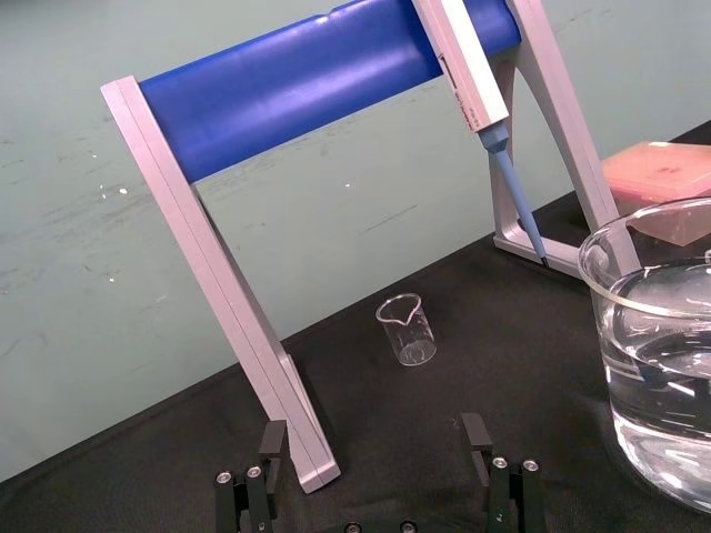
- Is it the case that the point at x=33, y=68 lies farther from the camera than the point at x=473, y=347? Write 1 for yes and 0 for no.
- 1
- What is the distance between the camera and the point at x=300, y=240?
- about 722 mm
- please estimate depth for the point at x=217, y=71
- about 250 mm
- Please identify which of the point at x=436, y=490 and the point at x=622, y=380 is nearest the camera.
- the point at x=622, y=380
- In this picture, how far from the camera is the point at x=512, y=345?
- about 336 mm
